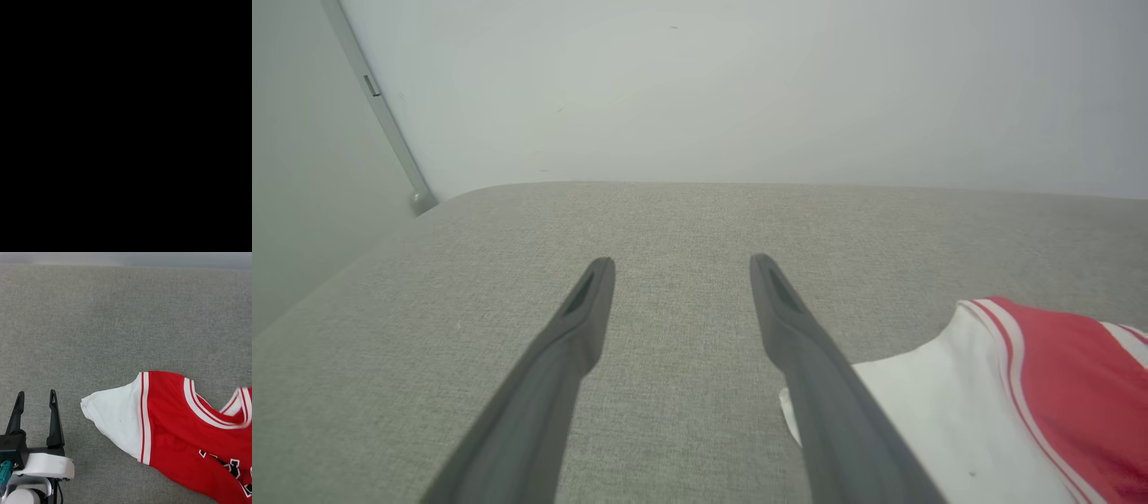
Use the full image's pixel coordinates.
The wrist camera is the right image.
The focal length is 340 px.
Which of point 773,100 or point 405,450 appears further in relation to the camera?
point 773,100

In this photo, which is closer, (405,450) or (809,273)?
(405,450)

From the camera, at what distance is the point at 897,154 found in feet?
1.828

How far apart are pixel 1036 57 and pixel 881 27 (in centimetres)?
23.1

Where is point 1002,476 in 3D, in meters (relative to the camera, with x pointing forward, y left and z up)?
(0.144, -0.137, -0.105)

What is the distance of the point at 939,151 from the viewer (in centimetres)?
54.6

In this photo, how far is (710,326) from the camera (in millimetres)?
222

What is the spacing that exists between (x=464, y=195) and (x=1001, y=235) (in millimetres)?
607

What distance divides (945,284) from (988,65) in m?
0.435

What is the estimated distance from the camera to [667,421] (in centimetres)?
17.5

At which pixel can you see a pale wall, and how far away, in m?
[706,92], 0.538 m

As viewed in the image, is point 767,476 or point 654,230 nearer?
point 767,476

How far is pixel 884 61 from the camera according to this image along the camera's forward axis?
0.485 metres

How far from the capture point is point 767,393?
0.184 metres

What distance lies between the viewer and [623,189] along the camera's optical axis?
1.401ft

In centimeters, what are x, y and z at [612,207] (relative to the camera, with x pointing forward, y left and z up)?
(37.5, 9.6, 3.9)

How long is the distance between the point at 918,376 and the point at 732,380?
10.3 centimetres

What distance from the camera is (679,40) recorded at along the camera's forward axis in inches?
19.72
